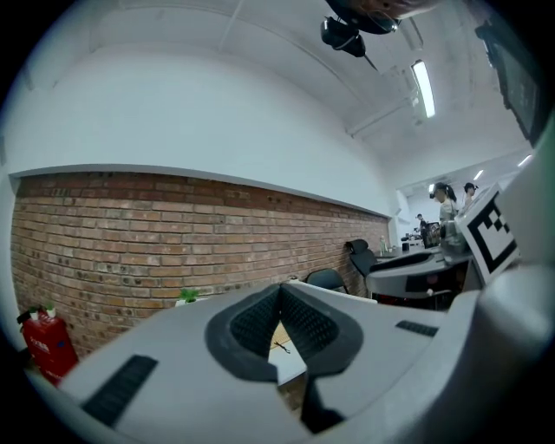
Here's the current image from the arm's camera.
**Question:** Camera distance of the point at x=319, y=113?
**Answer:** About 138.9 cm.

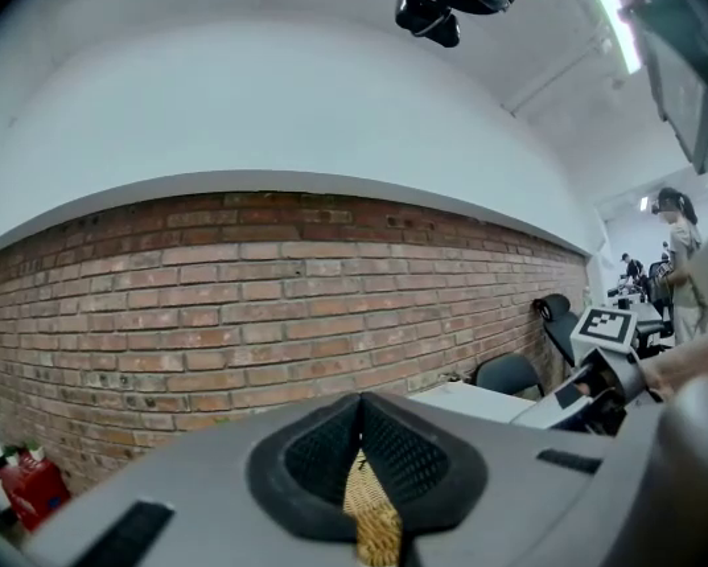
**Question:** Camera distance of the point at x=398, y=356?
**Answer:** About 60.8 cm.

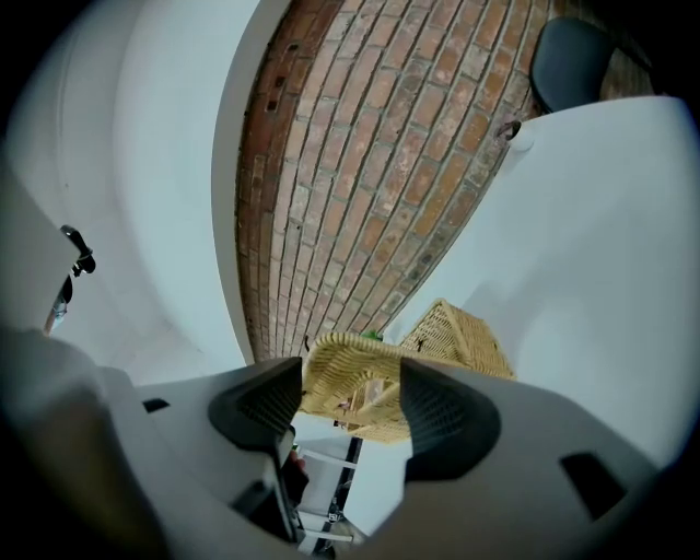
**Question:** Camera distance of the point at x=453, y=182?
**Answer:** About 32.4 cm.

